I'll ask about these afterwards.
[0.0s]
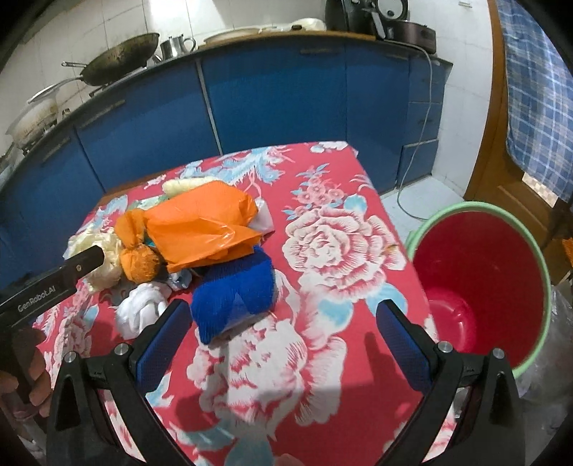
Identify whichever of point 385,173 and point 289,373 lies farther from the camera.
point 385,173
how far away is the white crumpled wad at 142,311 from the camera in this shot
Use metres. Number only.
0.131
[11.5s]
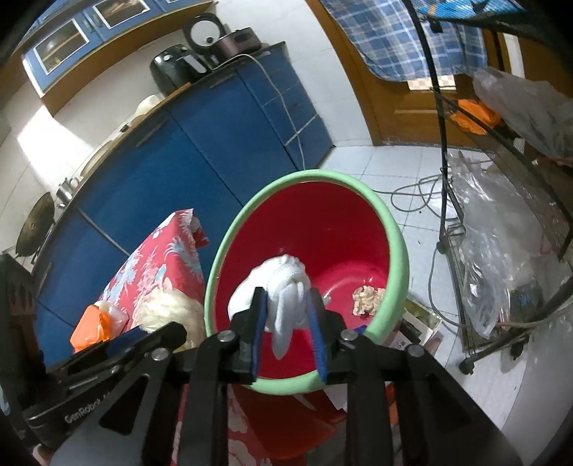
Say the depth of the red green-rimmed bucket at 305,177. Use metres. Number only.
0.261
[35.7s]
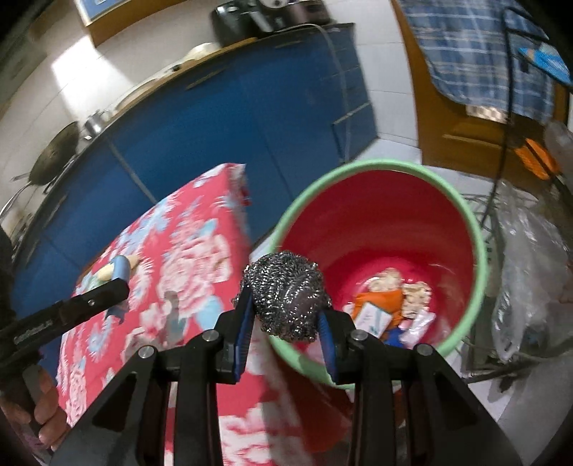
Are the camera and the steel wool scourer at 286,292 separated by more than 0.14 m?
no
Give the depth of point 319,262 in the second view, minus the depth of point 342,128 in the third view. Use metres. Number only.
-0.612
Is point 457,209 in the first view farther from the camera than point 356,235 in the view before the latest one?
no
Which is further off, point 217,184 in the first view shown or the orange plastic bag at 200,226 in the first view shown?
point 217,184 in the first view shown
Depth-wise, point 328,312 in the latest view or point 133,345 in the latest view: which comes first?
point 328,312 in the latest view
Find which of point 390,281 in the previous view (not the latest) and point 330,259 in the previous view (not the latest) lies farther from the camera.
point 330,259 in the previous view (not the latest)
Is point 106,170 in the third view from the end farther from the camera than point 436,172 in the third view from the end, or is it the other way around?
point 436,172 in the third view from the end
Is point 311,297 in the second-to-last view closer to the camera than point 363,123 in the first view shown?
yes
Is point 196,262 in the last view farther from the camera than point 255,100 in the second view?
no
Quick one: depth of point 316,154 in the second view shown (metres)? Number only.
1.251
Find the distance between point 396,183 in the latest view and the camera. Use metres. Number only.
0.245
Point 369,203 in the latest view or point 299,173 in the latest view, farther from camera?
point 299,173 in the latest view
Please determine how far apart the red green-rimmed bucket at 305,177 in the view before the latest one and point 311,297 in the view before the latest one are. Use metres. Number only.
0.184
